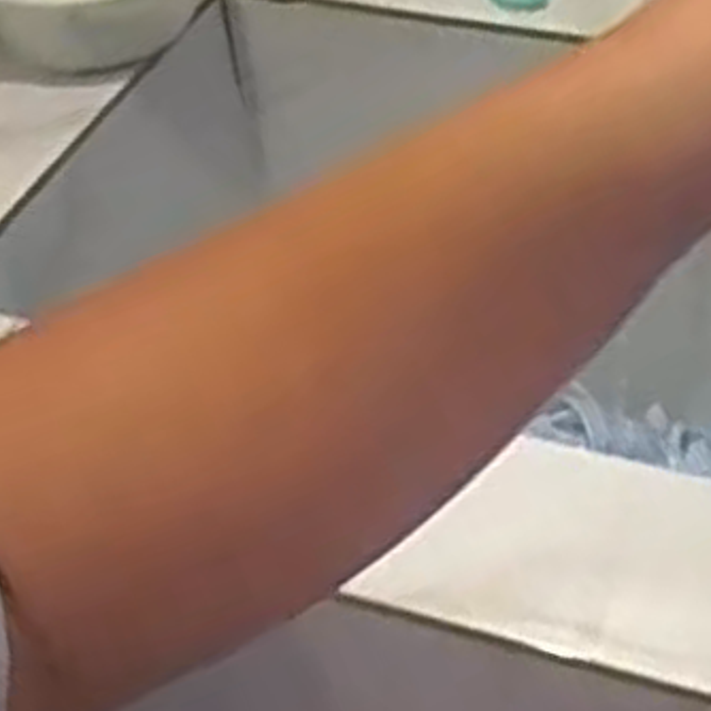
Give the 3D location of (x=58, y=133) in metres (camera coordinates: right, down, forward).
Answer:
(-0.207, -0.155, 1.007)

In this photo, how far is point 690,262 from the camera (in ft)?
3.80

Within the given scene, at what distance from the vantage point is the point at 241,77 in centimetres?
113.2

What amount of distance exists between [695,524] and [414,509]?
38.1 cm

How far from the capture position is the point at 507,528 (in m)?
0.72

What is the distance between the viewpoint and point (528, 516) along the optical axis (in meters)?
0.72

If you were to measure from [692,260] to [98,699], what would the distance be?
2.800ft

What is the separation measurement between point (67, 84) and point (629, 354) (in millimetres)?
510

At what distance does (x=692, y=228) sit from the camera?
32.2 cm

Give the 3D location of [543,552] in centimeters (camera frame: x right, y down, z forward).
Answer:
(9.2, 9.6, 71.0)

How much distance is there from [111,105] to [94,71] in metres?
0.03

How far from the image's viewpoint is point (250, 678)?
91.1 centimetres

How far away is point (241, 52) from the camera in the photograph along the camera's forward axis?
1.17 metres

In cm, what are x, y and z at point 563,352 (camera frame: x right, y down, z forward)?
(4.8, -0.1, 34.0)

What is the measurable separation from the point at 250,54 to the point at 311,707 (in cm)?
53.8

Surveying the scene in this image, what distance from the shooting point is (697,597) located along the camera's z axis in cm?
68.5

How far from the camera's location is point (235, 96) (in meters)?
1.13
